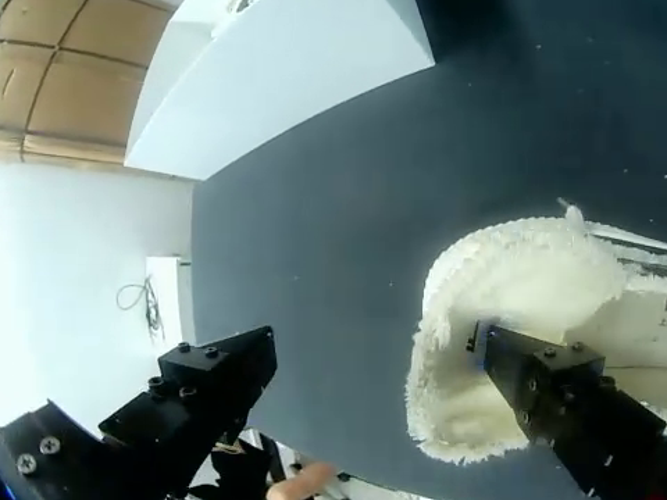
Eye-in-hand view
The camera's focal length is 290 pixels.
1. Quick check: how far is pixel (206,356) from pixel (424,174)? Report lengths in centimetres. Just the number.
18.8
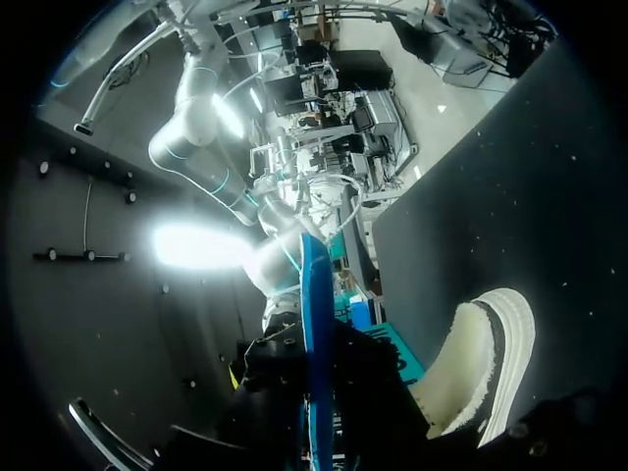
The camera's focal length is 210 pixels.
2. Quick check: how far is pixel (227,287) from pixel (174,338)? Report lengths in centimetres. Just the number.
173.7
